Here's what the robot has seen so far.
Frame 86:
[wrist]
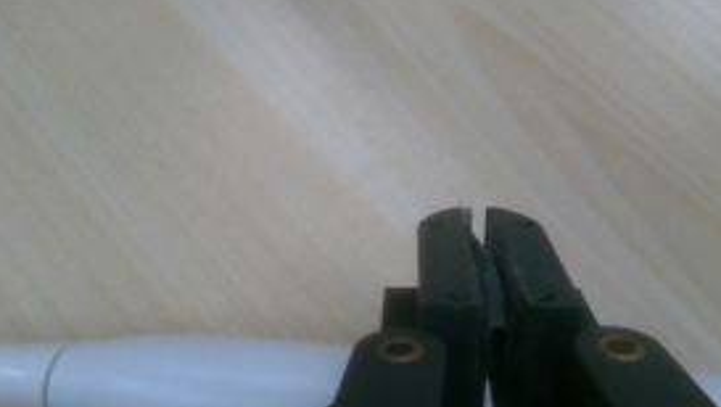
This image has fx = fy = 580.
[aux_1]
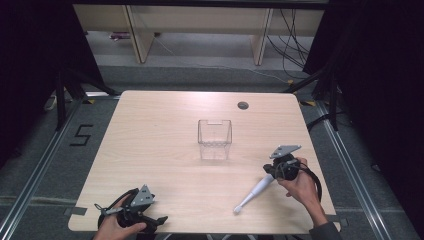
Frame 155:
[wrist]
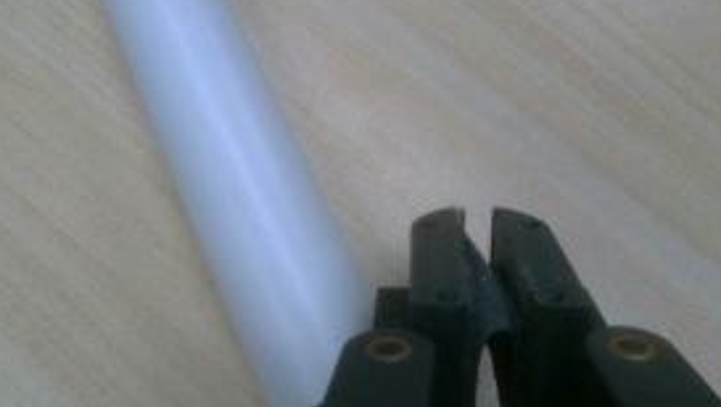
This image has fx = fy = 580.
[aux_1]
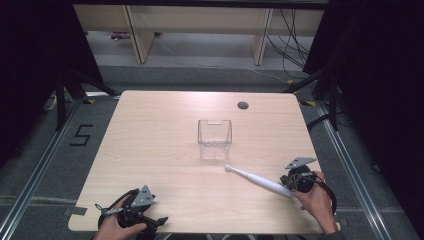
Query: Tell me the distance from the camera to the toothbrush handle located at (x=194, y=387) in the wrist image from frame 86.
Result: approx. 10.3cm
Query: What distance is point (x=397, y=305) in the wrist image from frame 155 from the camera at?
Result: approx. 8.5cm
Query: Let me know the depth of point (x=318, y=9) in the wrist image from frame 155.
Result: approx. 14.7cm
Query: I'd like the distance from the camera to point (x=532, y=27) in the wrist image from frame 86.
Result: approx. 17.9cm
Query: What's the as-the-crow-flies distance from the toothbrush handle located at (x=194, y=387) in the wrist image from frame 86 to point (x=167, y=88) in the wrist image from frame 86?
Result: approx. 10.1cm
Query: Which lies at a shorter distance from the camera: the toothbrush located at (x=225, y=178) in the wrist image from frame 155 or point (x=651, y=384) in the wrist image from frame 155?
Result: point (x=651, y=384) in the wrist image from frame 155
